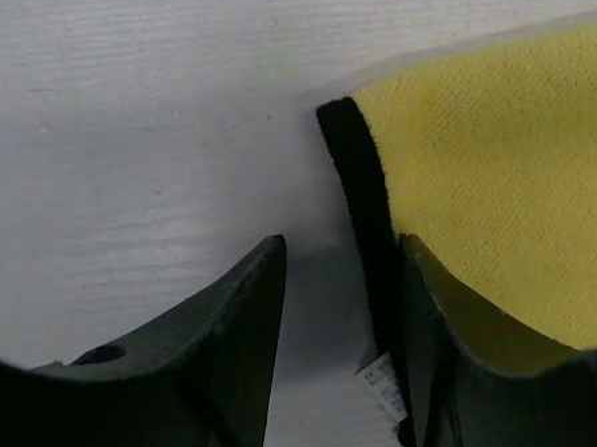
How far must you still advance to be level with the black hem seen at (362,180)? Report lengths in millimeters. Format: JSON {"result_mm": 15}
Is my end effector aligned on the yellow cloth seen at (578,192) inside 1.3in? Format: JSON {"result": false}
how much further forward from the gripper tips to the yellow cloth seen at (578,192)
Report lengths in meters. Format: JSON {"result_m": 0.020}
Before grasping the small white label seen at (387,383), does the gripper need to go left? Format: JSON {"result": false}
